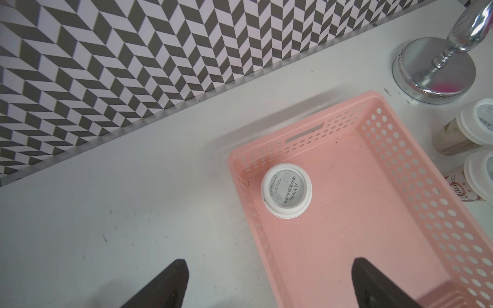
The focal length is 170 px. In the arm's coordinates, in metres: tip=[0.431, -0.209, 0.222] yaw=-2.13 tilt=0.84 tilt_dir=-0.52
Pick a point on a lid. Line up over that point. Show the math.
Lid: at (286, 183)
Going straight down, the gripper lands at: (265, 245)
Error right in the picture ≈ 0.032 m
Error up in the picture ≈ 0.075 m
Picture right, in the arm's axes = (cos(yaw), sin(yaw)) = (cos(-2.13), sin(-2.13)) = (-0.531, -0.848)
Picture up, in the arm's axes = (-sin(yaw), cos(yaw)) = (0.848, -0.531)
Move = error right × picture right + error up × picture up = 0.032 × (-0.531, -0.848) + 0.075 × (0.848, -0.531) = (0.047, -0.067) m
Goal = tip + move = (0.431, -0.209) + (0.047, -0.067) = (0.478, -0.276) m
Distance to move = √(0.047² + (-0.067)²) = 0.082 m
Lined up to begin with (within 0.02 m)? 0.082 ≥ 0.02, so no
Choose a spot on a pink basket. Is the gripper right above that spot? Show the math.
Pink basket: at (386, 212)
Going straight down, the gripper lands at: (265, 245)
Error right in the picture ≈ 0.202 m
Error up in the picture ≈ 0.045 m
Picture right, in the arm's axes = (cos(yaw), sin(yaw)) = (cos(-2.13), sin(-2.13)) = (-0.531, -0.848)
Picture up, in the arm's axes = (-sin(yaw), cos(yaw)) = (0.848, -0.531)
Move = error right × picture right + error up × picture up = 0.202 × (-0.531, -0.848) + 0.045 × (0.848, -0.531) = (-0.069, -0.195) m
Goal = tip + move = (0.431, -0.209) + (-0.069, -0.195) = (0.362, -0.404) m
Distance to move = √((-0.069)² + (-0.195)²) = 0.207 m
Lined up (within 0.02 m)? 0.207 ≥ 0.02, so no
